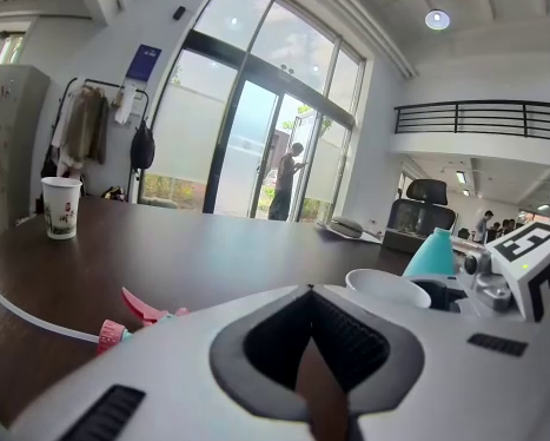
Seen from the camera, which is farther off, the surface at x=372, y=122 or the surface at x=366, y=212?
(a) the surface at x=366, y=212 (b) the surface at x=372, y=122

(a) the surface at x=366, y=212

the camera and the surface at x=307, y=93 less than 6 m apart?
(a) Yes (b) No

(a) Yes

how far between the surface at x=372, y=122 and the surface at x=277, y=214
(a) 0.9 m (b) 1.6 m (c) 2.9 m

(c) 2.9 m

depth of the surface at x=164, y=70
(a) 0.8 m (b) 3.1 m (c) 1.5 m

(c) 1.5 m

Estimate depth: the surface at x=265, y=209.
(a) 1.0 m (b) 1.8 m (c) 3.1 m (d) 0.5 m

(c) 3.1 m

distance camera the surface at x=265, y=38
(a) 2.0 m (b) 0.5 m (c) 0.3 m (d) 1.1 m

(a) 2.0 m

Based on this photo, what's the distance between the surface at x=265, y=209 and the surface at x=307, y=93?
(a) 1.4 m (b) 2.2 m

(b) 2.2 m

